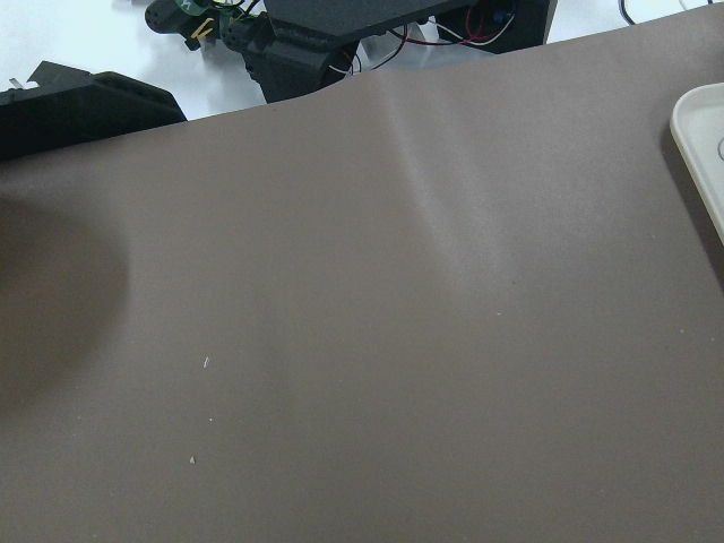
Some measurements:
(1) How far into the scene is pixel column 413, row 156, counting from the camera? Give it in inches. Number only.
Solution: 15.2
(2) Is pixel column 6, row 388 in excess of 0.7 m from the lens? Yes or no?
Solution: no
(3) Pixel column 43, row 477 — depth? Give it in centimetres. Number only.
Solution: 32.0
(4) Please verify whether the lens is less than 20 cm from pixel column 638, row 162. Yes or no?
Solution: no
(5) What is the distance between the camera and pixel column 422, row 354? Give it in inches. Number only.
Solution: 12.9
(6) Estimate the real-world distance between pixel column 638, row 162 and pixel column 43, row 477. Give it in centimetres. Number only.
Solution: 43.9
